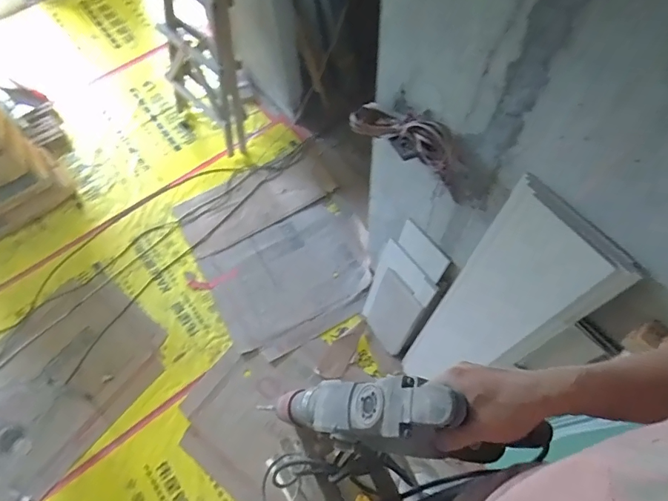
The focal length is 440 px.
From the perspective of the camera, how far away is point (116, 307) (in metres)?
2.251

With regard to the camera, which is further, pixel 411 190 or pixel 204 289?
pixel 204 289

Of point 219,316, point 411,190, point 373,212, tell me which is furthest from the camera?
point 219,316

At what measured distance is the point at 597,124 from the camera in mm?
788

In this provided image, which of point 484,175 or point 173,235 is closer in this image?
point 484,175

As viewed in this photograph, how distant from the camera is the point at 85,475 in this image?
199.7 cm

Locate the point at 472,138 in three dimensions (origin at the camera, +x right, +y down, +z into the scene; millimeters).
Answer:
(327, -265, 1044)

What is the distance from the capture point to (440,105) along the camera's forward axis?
1126mm

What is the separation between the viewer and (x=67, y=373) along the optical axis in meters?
2.072

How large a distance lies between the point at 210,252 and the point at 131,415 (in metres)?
0.887

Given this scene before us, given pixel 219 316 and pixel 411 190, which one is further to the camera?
pixel 219 316

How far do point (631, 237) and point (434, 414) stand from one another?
2.183 feet

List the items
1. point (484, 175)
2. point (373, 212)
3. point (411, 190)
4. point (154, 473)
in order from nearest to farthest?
point (484, 175) → point (411, 190) → point (373, 212) → point (154, 473)

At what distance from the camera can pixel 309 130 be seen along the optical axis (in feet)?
8.480

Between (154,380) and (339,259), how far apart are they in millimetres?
1123

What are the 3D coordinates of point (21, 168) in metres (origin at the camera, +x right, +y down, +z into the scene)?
(-1.672, -0.439, 2.369)

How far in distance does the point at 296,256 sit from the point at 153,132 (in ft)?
3.770

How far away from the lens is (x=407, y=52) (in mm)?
1027

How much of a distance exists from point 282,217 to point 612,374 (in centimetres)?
215.2

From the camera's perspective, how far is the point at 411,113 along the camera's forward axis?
119.0cm

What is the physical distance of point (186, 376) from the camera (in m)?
2.141

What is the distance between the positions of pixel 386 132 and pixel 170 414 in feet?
5.473

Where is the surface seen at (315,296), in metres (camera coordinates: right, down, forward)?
(-0.098, 0.242, 2.347)
